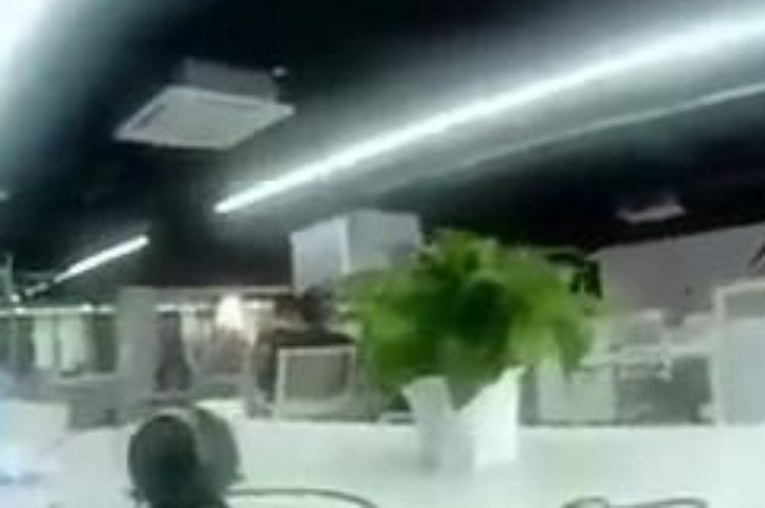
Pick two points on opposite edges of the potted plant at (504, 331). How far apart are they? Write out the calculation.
Actual size: about 28.6 cm
Edge pixels: (388, 391), (586, 289)
Size in the image = sqrt((586 - 388)^2 + (391 - 289)^2) = 223 px
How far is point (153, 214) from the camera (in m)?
5.267
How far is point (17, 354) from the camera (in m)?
4.979
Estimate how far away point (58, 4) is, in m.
2.831
